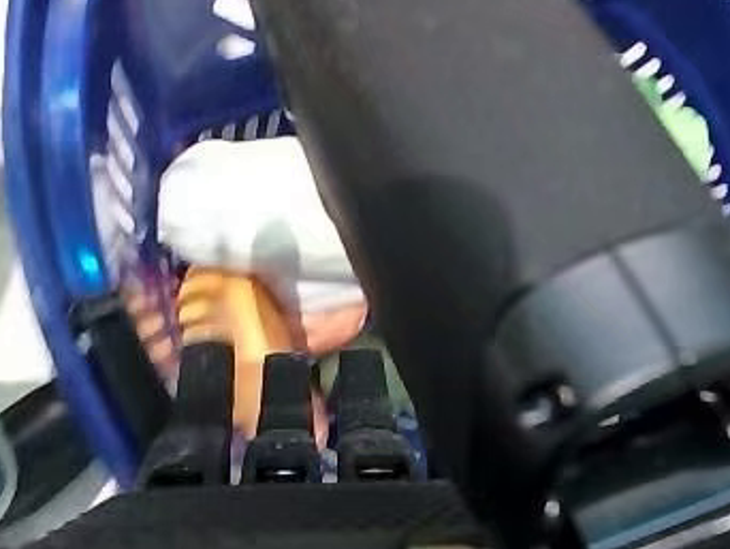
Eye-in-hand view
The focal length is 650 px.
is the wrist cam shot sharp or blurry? Blurry, low detail
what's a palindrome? It's a word or phrase that reads the same forwards and backwards, like "level".
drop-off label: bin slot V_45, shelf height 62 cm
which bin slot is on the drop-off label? V_45
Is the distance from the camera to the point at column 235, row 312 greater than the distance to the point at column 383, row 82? Yes
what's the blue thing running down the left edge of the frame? It's the side of a blue plastic basket with slots in it.
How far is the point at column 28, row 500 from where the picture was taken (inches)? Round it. 18 in
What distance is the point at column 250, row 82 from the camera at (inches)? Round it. 14 in
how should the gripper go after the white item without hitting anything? Come in slowly from above and keep the fingers clear of the container walls.
